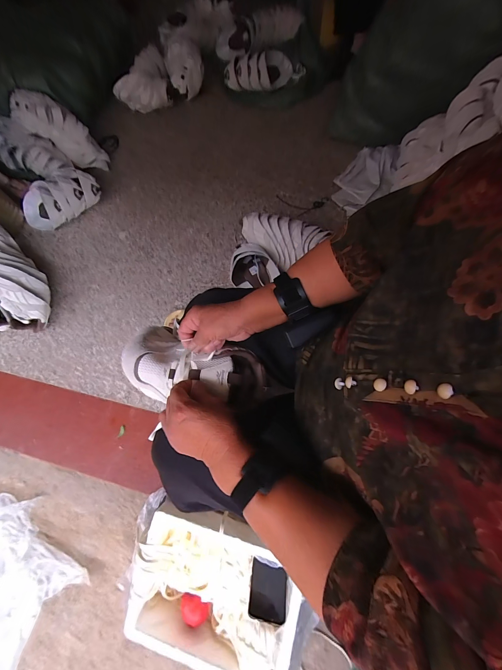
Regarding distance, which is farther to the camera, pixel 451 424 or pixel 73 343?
pixel 73 343

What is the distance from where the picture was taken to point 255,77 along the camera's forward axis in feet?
4.047

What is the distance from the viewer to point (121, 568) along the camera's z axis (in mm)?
750

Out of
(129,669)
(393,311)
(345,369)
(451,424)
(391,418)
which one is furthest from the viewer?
(129,669)

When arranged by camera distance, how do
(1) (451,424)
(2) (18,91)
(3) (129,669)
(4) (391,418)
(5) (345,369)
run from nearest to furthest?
(1) (451,424)
(4) (391,418)
(5) (345,369)
(3) (129,669)
(2) (18,91)

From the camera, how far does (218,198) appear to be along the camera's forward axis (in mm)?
1131

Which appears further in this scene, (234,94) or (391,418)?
(234,94)

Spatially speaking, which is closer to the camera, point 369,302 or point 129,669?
point 369,302

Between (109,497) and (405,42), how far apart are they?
144.2 centimetres

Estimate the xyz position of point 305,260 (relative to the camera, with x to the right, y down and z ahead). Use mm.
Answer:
(67, -95, 348)

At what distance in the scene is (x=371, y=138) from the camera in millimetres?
1022

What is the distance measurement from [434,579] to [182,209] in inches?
48.18

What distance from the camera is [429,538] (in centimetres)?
17.7

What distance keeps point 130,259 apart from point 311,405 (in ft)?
3.151

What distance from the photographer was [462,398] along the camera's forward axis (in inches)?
7.60

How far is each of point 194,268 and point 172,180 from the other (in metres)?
0.501

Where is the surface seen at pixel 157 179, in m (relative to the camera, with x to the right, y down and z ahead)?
(-0.426, -0.706, 1.210)

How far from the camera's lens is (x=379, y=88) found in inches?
29.42

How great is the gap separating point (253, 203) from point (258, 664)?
1271 millimetres

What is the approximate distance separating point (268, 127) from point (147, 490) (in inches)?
54.02

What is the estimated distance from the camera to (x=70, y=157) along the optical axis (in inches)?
47.88

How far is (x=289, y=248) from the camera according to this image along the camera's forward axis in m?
0.837

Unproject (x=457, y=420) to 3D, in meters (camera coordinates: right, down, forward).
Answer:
(0.135, 0.055, 0.187)
